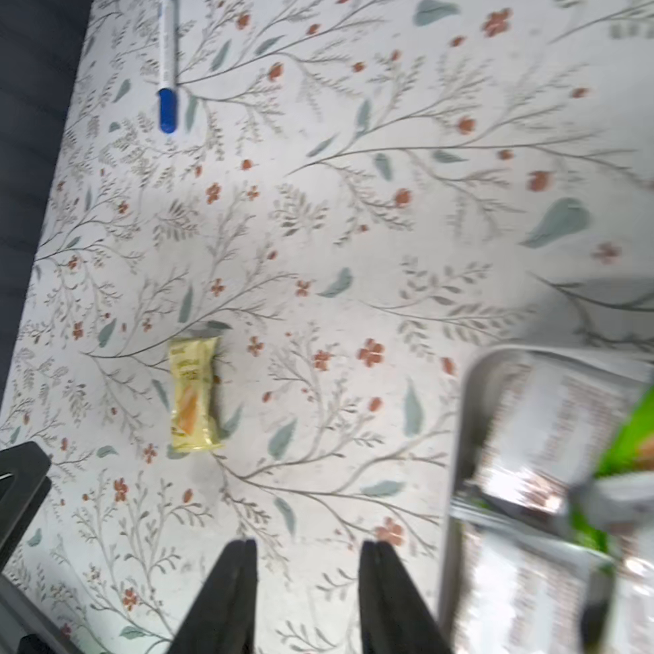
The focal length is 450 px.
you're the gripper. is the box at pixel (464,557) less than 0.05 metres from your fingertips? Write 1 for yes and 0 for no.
0
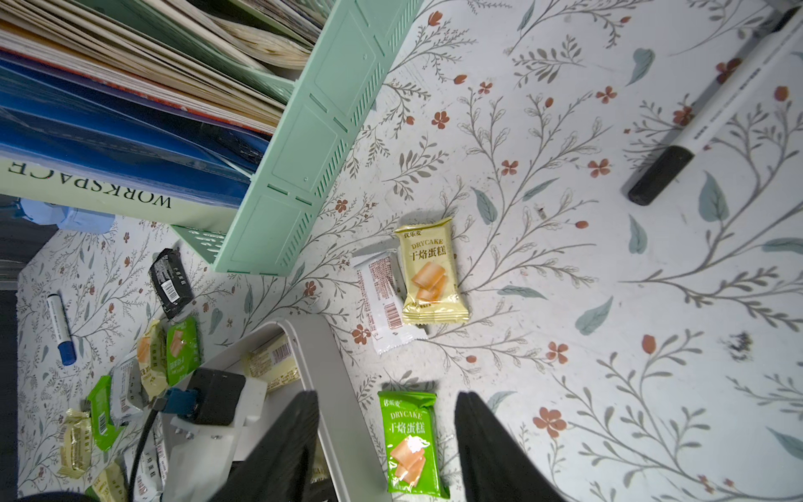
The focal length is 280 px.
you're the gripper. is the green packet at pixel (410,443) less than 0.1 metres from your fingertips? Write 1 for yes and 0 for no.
0
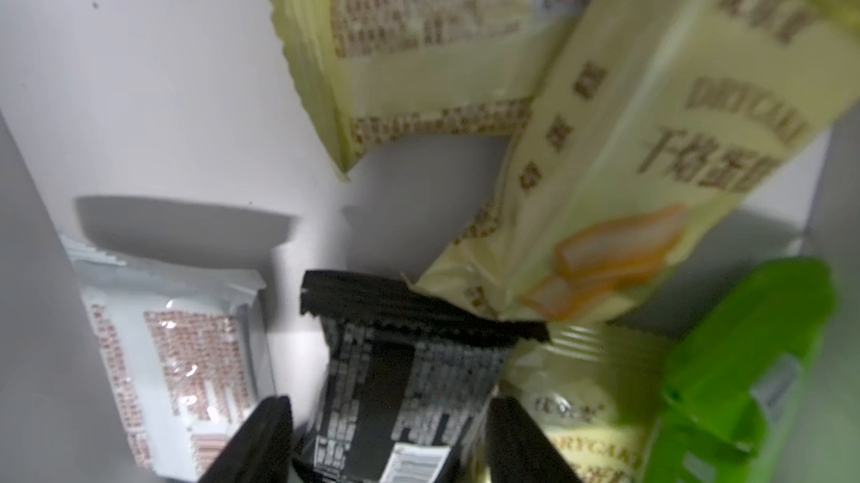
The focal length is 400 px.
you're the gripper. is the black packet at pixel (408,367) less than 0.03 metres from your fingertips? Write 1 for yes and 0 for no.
1
